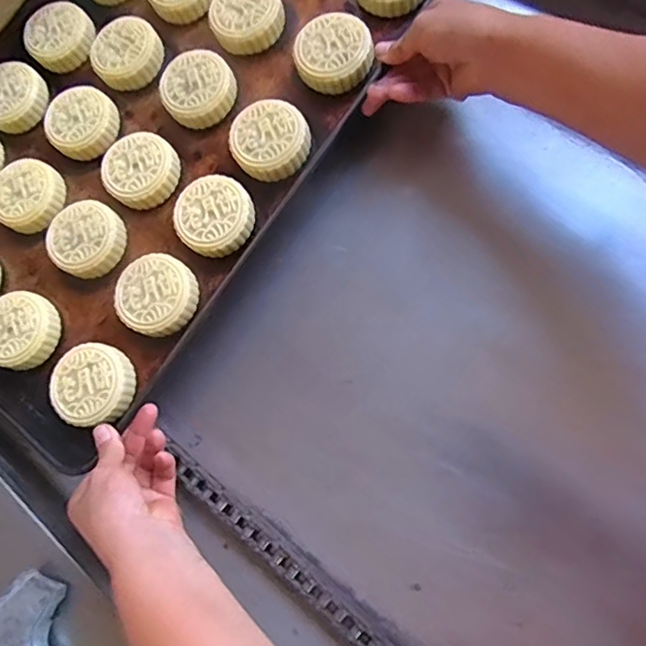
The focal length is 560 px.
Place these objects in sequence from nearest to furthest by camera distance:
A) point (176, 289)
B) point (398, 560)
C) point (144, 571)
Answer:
point (144, 571) < point (398, 560) < point (176, 289)

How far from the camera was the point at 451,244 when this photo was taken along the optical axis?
473 millimetres

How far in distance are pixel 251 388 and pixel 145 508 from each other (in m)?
0.144

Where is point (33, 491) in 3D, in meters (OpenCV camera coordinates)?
(-0.253, 0.147, 0.486)

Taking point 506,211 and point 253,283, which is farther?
point 253,283

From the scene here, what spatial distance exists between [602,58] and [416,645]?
42.2cm

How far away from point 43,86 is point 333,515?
0.526 metres

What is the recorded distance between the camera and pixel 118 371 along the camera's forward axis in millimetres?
485

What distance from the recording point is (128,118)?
568 mm

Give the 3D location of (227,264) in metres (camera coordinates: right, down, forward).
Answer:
(-0.087, -0.053, 0.509)

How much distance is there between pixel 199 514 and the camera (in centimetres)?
46.7

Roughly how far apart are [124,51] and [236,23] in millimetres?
118

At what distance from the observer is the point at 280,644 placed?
0.434 m

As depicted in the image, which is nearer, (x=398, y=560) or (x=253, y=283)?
(x=398, y=560)

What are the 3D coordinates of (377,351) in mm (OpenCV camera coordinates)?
(47, 24, 477)

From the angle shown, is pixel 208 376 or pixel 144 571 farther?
pixel 208 376

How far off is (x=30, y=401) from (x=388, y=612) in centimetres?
36.8

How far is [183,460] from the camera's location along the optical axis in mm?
481

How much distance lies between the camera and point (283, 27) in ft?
1.762

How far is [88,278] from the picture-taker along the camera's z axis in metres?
0.525

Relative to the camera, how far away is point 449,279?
0.468m

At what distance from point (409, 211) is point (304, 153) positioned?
10.8 centimetres

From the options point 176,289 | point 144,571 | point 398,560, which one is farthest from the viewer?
point 176,289
